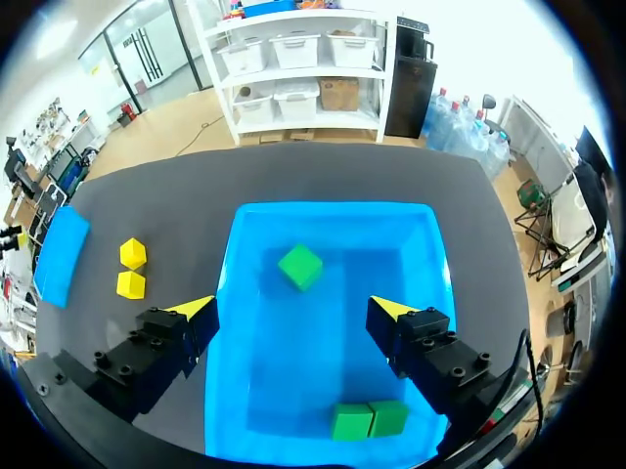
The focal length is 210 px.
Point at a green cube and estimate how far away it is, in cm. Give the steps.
Location: (300, 264)
Edge pixels: (289, 278), (314, 254)
Size in pixels = √((314 − 289)² + (278 − 254)²) = 35 px
Physical size ≈ 3.0 cm
Distance from the camera = focal length × physical size ÷ size in pixels = 210 × 3.0 ÷ 35 = 18.0 cm
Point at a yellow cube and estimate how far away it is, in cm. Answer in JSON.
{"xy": [133, 258], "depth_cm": 21.2}
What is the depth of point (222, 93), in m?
1.100
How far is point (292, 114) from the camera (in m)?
1.263
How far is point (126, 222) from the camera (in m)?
0.281
